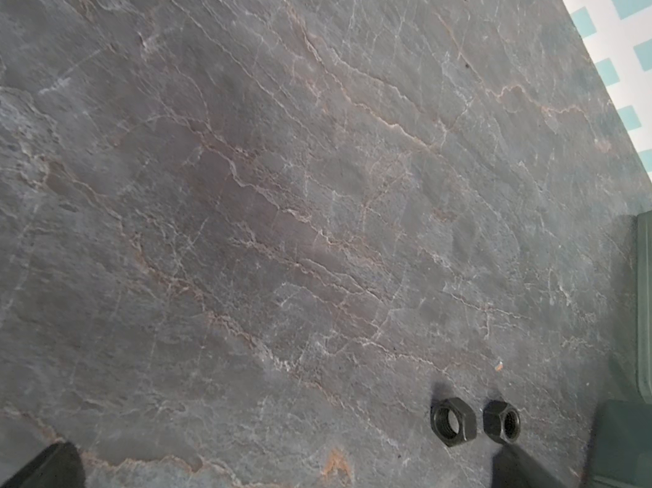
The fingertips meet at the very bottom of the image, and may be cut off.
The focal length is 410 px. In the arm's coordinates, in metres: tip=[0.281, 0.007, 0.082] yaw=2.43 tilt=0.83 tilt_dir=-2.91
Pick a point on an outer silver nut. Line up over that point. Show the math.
Outer silver nut: pixel (501, 414)
Going straight down, the gripper lands at: (169, 410)
Offset right in the image ≈ 0.197 m
Offset up in the image ≈ -0.024 m
Image right, in the arm's axes = (cos(yaw), sin(yaw)) = (cos(2.43), sin(2.43)) = (-0.757, 0.653)
Image up, in the arm's axes = (-sin(yaw), cos(yaw)) = (-0.653, -0.757)
Move = offset right × image right + offset up × image up = 0.197 × (-0.757, 0.653) + (-0.024) × (-0.653, -0.757) = (-0.133, 0.147) m
New position = tip + move = (0.281, 0.007) + (-0.133, 0.147) = (0.148, 0.154) m
Distance to move = √((-0.133)² + 0.147²) = 0.198 m
Lined up already (within 0.02 m)? 0.198 ≥ 0.02, so no
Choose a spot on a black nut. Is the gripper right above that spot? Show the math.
Black nut: pixel (452, 414)
Going straight down, the gripper lands at: (169, 410)
Offset right in the image ≈ 0.160 m
Offset up in the image ≈ -0.020 m
Image right, in the arm's axes = (cos(yaw), sin(yaw)) = (cos(2.43), sin(2.43)) = (-0.757, 0.653)
Image up, in the arm's axes = (-sin(yaw), cos(yaw)) = (-0.653, -0.757)
Move = offset right × image right + offset up × image up = 0.160 × (-0.757, 0.653) + (-0.020) × (-0.653, -0.757) = (-0.108, 0.120) m
New position = tip + move = (0.281, 0.007) + (-0.108, 0.120) = (0.173, 0.127) m
Distance to move = √((-0.108)² + 0.120²) = 0.161 m
Lined up (within 0.02 m)? 0.161 ≥ 0.02, so no
